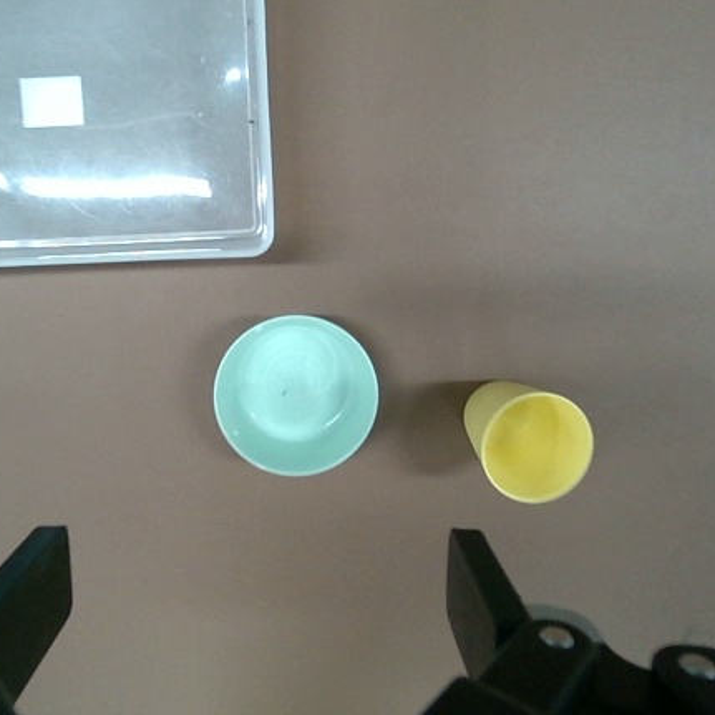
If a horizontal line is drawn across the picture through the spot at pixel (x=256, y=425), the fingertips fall below it.
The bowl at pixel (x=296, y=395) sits 51.2 cm from the camera.
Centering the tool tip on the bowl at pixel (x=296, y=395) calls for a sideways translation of 0.7 cm to the right.
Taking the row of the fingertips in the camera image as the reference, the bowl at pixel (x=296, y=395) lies above it.
